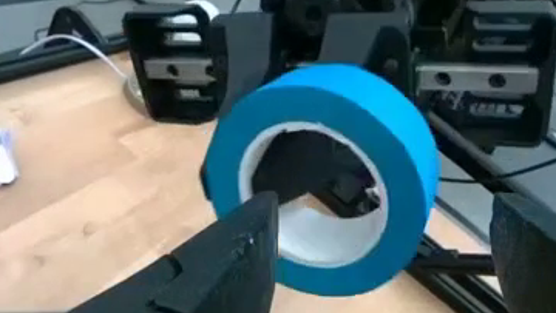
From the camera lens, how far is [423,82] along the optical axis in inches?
7.70

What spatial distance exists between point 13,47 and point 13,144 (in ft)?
5.598

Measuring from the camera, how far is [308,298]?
562mm

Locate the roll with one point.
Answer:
(322,178)

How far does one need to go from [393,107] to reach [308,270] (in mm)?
50

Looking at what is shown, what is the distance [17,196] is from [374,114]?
1.506 feet

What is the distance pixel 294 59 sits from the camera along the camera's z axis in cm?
20.8

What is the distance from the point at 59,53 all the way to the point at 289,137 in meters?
0.578

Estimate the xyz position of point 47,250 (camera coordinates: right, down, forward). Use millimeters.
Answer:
(-200, 81, 468)

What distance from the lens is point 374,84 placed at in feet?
0.420

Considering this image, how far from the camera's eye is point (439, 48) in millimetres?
195

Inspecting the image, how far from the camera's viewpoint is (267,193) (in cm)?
10.7

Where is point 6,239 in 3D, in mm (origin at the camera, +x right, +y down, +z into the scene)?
(-229, 70, 459)

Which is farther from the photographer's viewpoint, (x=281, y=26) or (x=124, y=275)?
(x=124, y=275)

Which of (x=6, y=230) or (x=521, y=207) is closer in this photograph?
(x=521, y=207)

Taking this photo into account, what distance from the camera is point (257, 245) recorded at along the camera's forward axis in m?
0.088

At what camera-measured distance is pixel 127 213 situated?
0.534m

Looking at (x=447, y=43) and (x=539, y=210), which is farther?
(x=447, y=43)
